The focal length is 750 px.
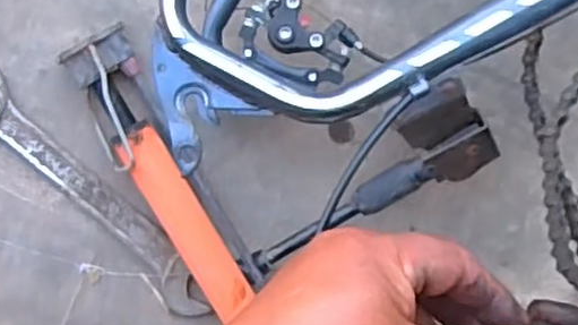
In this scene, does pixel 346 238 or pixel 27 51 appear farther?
pixel 27 51

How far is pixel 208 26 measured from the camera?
1.818 feet

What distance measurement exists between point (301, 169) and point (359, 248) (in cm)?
34.4

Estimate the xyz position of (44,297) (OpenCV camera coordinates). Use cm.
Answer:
(-20.1, 11.1, 60.1)

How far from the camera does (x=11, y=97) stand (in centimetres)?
57.7

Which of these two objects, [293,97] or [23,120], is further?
[23,120]

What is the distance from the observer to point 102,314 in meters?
0.613

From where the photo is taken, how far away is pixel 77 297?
606mm

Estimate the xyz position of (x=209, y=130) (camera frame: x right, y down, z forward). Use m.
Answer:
(-0.064, -0.026, 0.603)

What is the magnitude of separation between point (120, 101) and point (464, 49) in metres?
0.268

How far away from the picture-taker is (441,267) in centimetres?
30.8

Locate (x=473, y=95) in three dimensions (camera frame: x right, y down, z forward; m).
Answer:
(0.155, -0.057, 0.649)

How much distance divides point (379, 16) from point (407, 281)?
372mm

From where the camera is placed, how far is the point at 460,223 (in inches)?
25.77

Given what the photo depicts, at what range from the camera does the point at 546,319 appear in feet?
1.217

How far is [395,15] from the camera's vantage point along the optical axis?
2.061ft

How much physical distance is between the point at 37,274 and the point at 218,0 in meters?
0.266

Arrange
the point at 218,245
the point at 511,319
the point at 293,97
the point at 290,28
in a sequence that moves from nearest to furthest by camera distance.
the point at 511,319 → the point at 293,97 → the point at 290,28 → the point at 218,245

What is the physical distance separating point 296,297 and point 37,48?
392mm

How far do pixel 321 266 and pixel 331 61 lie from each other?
0.958 feet

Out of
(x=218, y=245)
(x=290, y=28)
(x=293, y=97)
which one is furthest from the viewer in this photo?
(x=218, y=245)

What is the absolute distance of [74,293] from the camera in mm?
604
